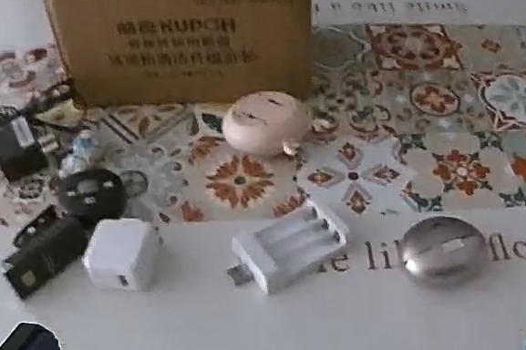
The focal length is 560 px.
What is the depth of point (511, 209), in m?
0.426
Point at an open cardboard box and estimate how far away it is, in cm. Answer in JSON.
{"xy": [185, 7], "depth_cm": 44.8}
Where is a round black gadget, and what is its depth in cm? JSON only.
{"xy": [89, 191], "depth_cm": 41.0}
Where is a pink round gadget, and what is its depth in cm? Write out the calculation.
Position in the image: (265, 121)
Opposite edges: (221, 124), (311, 124)
Span in pixels = 311 - 221 = 90 px
True span ≈ 7.3 cm
Depth = focal length * true span / span in pixels = 560 * 7.3 / 90 = 45.4 cm
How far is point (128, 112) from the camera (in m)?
0.525
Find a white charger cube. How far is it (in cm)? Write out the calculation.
Position in the image: (121, 255)
Opposite edges: (112, 289), (131, 218)
Span in pixels = sqrt((131 - 112)^2 + (289 - 218)^2) = 73 px
True span ≈ 5.2 cm
Depth = focal length * true span / span in pixels = 560 * 5.2 / 73 = 39.9 cm
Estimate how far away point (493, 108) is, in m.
0.521
